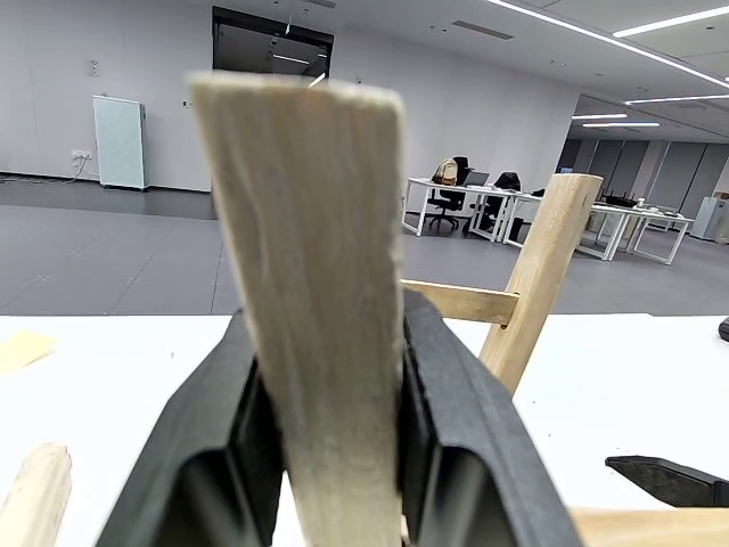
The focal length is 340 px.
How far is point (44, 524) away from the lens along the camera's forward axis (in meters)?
0.161

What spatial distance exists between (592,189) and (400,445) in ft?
0.763

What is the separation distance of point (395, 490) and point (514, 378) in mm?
219

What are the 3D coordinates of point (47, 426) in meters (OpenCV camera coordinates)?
(-0.219, 0.101, 0.242)

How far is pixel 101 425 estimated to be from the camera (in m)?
0.251

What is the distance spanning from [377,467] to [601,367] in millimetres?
496

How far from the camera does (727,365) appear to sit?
19.94 inches

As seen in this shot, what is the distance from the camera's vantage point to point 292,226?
0.175 feet

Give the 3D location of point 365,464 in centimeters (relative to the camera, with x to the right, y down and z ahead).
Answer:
(0.1, 3.5, 6.7)

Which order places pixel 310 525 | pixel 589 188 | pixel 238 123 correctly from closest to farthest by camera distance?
pixel 238 123 → pixel 310 525 → pixel 589 188

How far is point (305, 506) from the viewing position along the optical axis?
7.2 cm

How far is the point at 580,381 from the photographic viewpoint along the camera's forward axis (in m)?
0.411

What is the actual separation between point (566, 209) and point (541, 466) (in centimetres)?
21.8

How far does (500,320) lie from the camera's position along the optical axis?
0.254 metres

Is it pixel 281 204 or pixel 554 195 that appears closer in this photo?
pixel 281 204

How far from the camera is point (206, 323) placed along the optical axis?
15.44 inches

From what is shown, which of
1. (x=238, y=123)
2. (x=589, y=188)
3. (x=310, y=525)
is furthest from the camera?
(x=589, y=188)

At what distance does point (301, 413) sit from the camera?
2.46 inches

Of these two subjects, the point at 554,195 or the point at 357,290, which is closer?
the point at 357,290

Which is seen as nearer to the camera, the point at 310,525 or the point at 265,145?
the point at 265,145

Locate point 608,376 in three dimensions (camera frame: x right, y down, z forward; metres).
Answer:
(0.311, 0.115, 0.428)

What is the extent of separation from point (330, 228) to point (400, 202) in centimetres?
1.2

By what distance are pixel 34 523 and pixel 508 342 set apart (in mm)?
288
